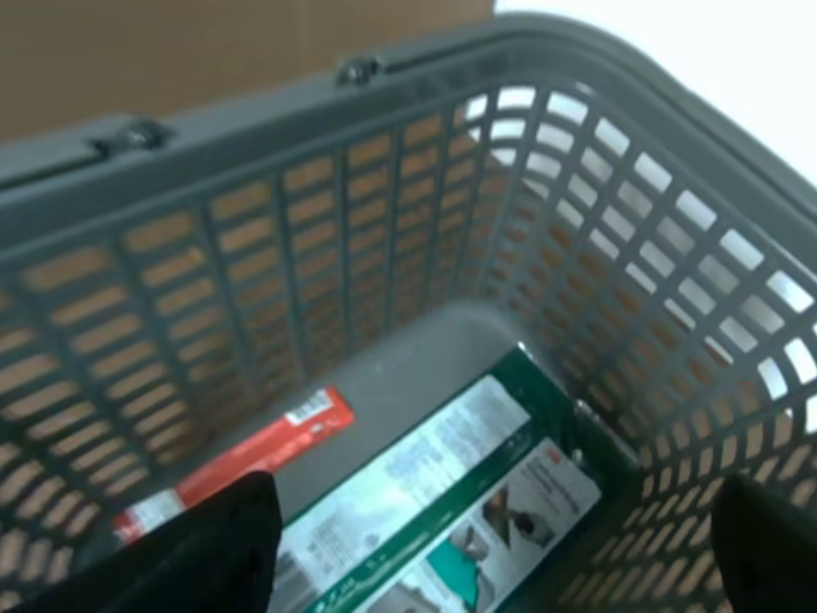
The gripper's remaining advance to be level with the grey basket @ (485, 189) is 30.6 cm.
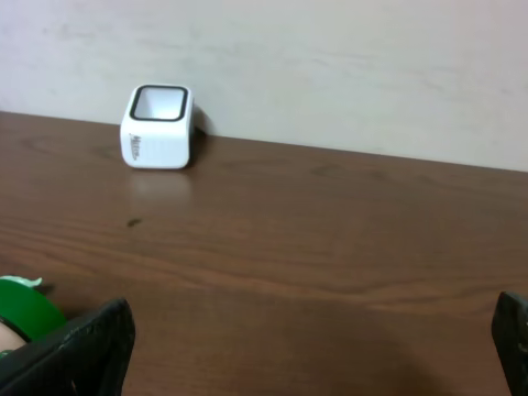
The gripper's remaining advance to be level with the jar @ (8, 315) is 8.6 cm.
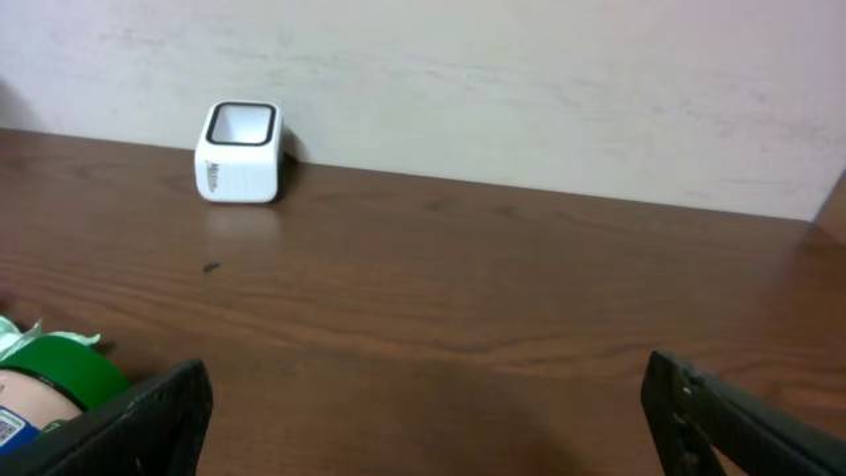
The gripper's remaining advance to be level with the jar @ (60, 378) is 8.6 cm.
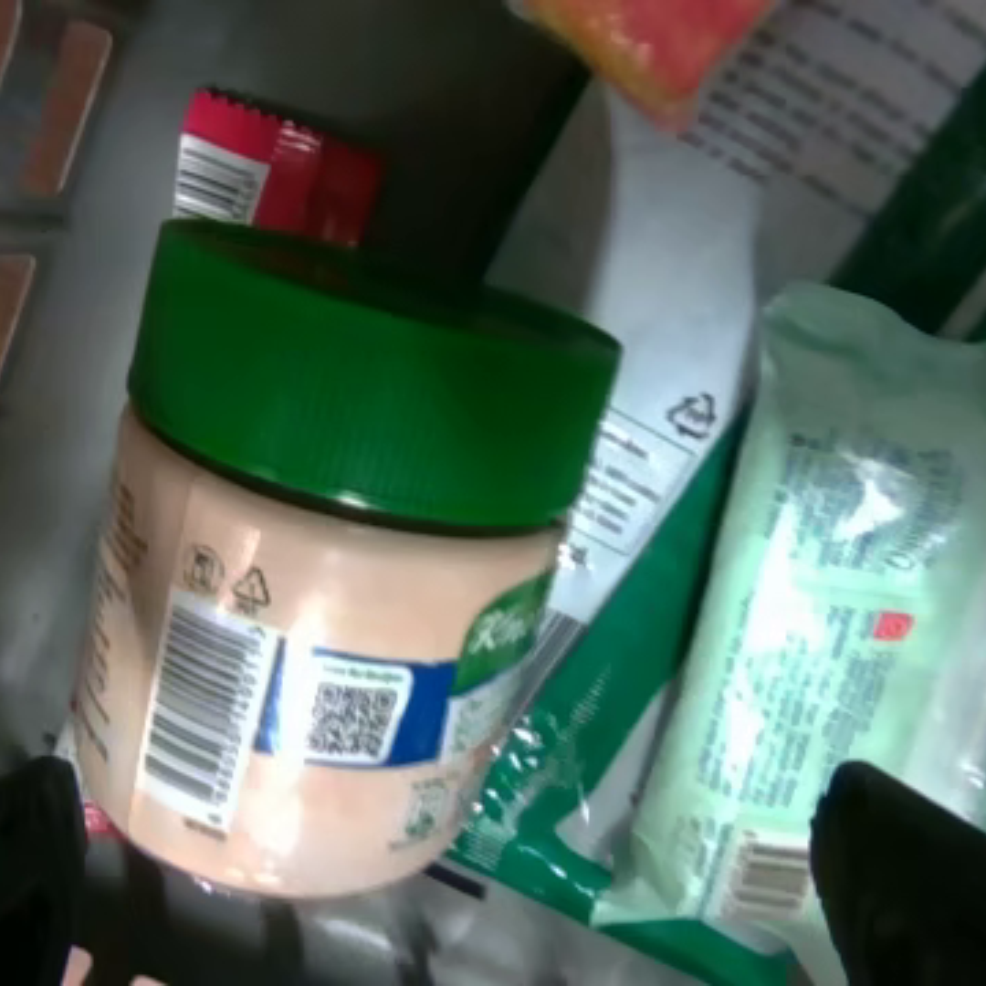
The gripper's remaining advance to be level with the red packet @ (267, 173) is 8.6 cm.
